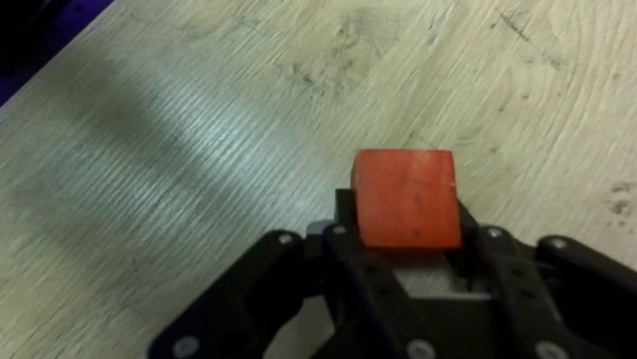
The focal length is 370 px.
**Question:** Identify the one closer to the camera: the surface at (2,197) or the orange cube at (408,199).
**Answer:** the orange cube at (408,199)

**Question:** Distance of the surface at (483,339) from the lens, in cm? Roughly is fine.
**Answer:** ~8 cm

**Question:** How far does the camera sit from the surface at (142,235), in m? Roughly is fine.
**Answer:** ~0.19 m

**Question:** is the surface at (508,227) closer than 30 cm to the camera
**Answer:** yes

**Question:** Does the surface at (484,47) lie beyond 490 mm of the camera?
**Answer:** no

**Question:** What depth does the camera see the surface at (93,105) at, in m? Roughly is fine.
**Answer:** ~0.22 m

